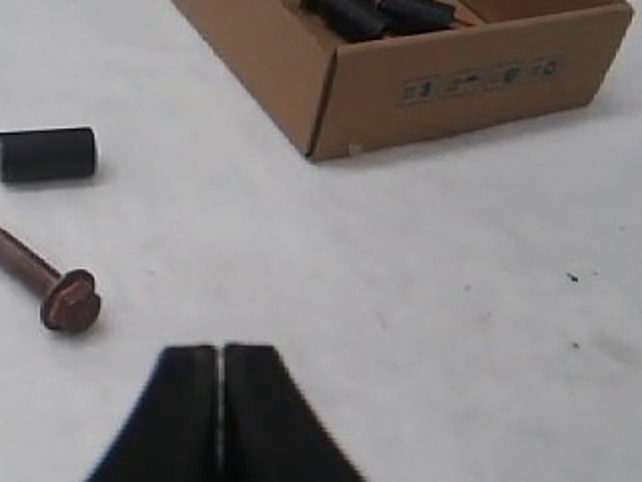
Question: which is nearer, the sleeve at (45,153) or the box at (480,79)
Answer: Of the sleeve at (45,153) and the box at (480,79), the lower depth value goes to the sleeve.

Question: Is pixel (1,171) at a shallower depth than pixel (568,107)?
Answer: Yep

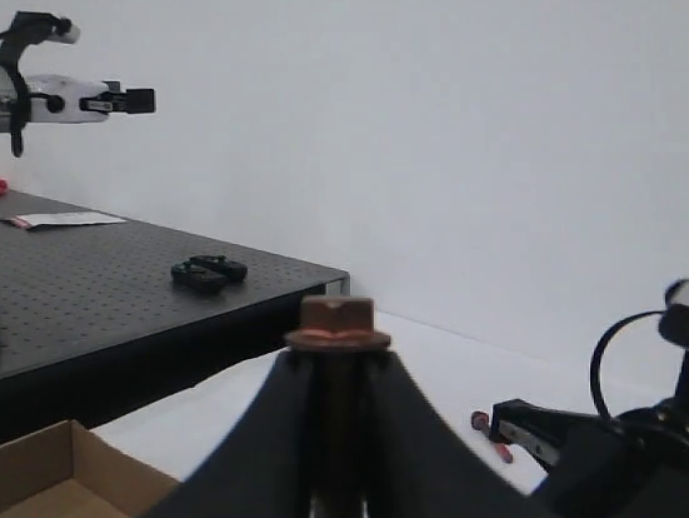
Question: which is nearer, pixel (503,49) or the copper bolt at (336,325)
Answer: Of pixel (503,49) and the copper bolt at (336,325), the lower depth value goes to the copper bolt at (336,325).

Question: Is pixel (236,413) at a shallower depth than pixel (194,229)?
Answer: Yep

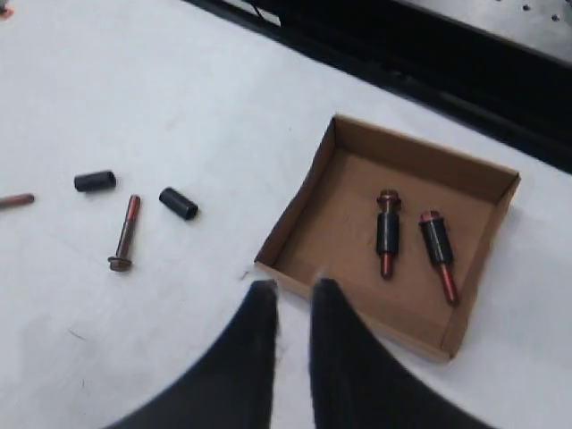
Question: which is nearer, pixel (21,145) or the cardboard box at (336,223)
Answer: Of pixel (21,145) and the cardboard box at (336,223), the lower depth value goes to the cardboard box at (336,223).

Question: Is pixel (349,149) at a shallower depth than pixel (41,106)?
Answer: Yep

